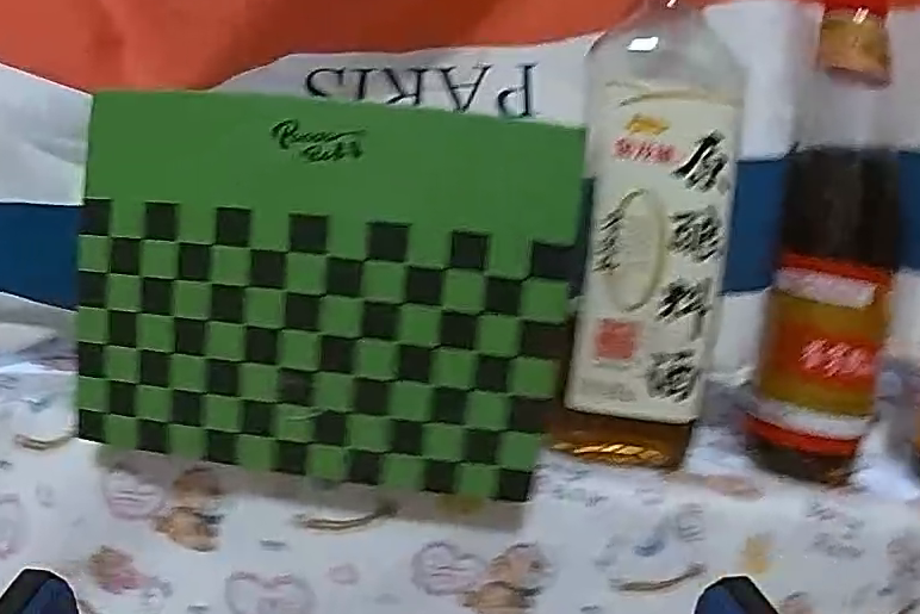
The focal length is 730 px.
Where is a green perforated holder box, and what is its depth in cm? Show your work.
Location: (314, 287)
Edges: (305, 474), (341, 105)
Span in pixels = √((341 − 305)² + (474 − 105)²) = 371 px
Physical span ≈ 12.9 cm
Depth = focal length × physical span ÷ span in pixels = 730 × 12.9 ÷ 371 = 25.4 cm
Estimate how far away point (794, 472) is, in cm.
29.9
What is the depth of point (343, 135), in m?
0.231
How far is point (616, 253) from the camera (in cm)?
28.6
